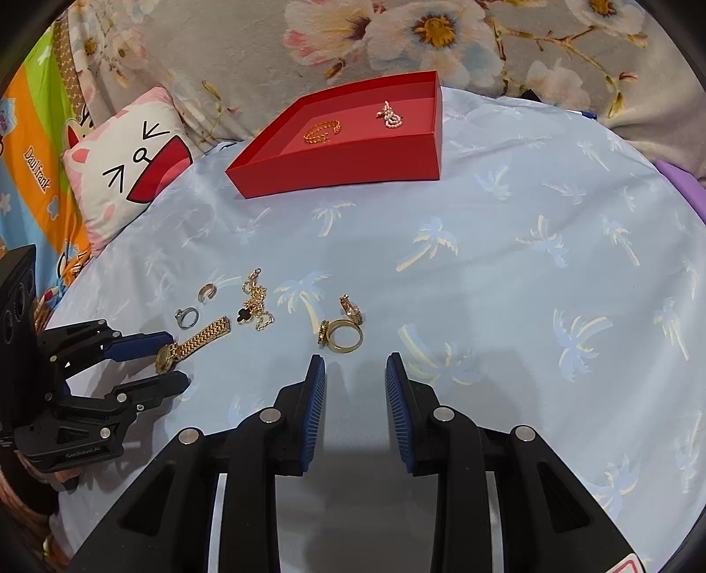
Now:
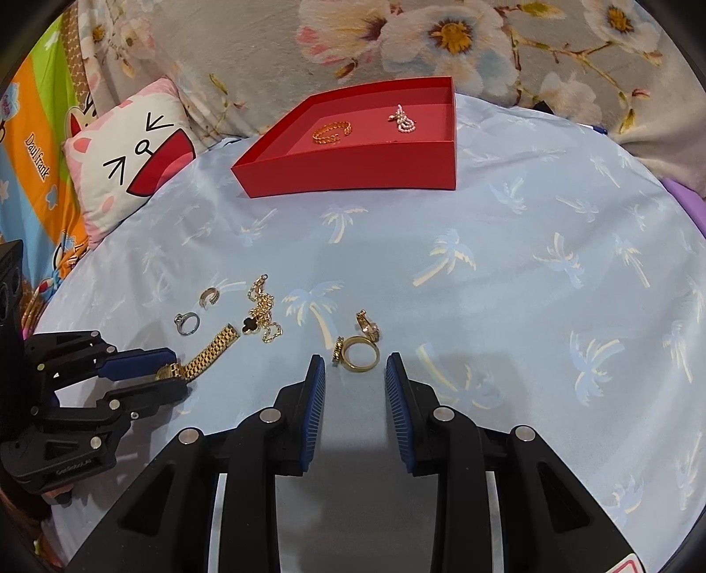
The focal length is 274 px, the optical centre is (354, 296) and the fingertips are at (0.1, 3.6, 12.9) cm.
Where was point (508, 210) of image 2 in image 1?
[493, 196]
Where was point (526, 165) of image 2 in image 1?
[511, 153]
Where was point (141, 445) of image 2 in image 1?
[145, 433]
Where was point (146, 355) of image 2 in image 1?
[147, 338]
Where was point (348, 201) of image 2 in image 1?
[337, 196]
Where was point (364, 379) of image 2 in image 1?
[349, 359]
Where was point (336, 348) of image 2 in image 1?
[321, 331]
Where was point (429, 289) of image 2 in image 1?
[411, 274]
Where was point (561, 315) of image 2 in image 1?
[544, 293]
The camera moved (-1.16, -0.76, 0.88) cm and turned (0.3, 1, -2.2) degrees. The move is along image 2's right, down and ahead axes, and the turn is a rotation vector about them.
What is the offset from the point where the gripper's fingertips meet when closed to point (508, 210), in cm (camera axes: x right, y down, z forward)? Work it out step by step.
In image 1: (493, 196)
Lens distortion: too large to triangulate
Estimated depth ≈ 19.7 cm
Right of the camera ≈ 13.0 cm
Down from the camera ≈ -7.3 cm
Offset = (right, down, depth) − fingertips = (13.0, -7.3, 19.7) − (0.1, 3.6, 12.9) = (12.9, -10.9, 6.8) cm
Between the fingers? no
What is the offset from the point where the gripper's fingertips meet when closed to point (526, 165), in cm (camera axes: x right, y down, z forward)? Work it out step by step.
In image 1: (511, 153)
Lens distortion: too large to triangulate
Estimated depth ≈ 22.3 cm
Right of the camera ≈ 18.2 cm
Down from the camera ≈ -13.8 cm
Offset = (right, down, depth) − fingertips = (18.2, -13.8, 22.3) − (0.1, 3.6, 12.9) = (18.1, -17.4, 9.4) cm
Between the fingers? no
